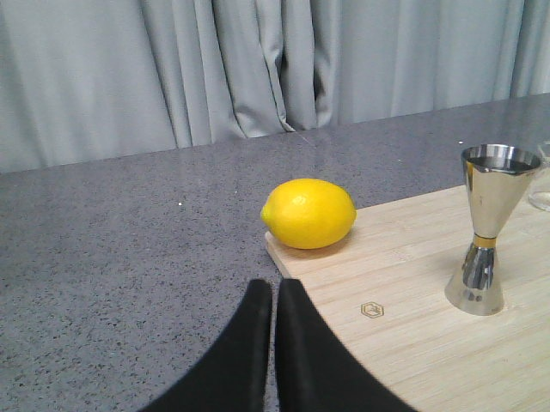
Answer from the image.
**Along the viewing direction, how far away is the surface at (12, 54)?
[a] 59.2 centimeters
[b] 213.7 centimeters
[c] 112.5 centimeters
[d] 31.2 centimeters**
a

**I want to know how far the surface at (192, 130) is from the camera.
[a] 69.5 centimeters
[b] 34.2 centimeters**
a

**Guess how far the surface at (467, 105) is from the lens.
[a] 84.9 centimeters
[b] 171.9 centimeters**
a

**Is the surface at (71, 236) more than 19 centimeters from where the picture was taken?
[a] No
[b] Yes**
b

